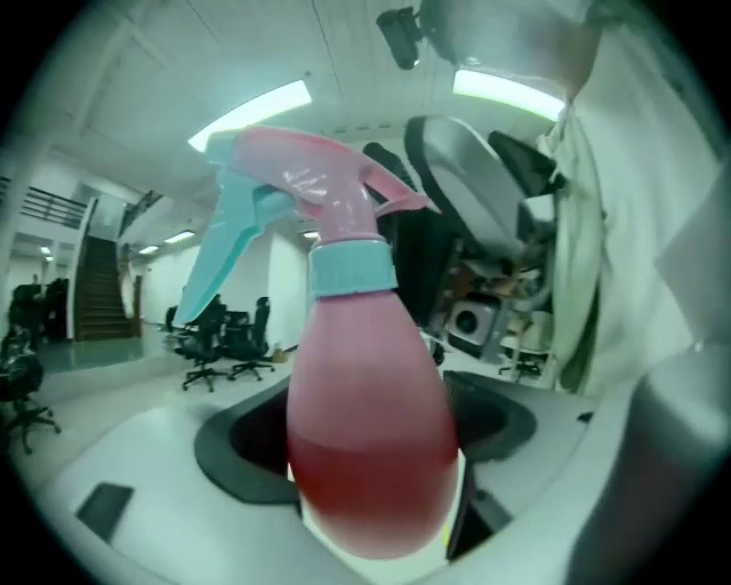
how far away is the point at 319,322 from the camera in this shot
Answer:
about 8.8cm
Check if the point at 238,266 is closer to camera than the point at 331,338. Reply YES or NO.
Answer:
NO
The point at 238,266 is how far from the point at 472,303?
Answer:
about 380.2cm
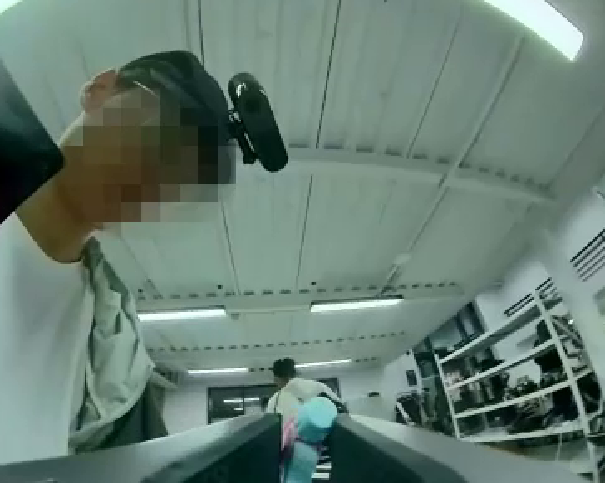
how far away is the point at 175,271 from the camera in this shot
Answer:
about 251.6cm
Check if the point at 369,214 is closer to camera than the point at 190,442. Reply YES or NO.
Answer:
NO
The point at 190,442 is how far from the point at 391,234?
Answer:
about 261.6cm
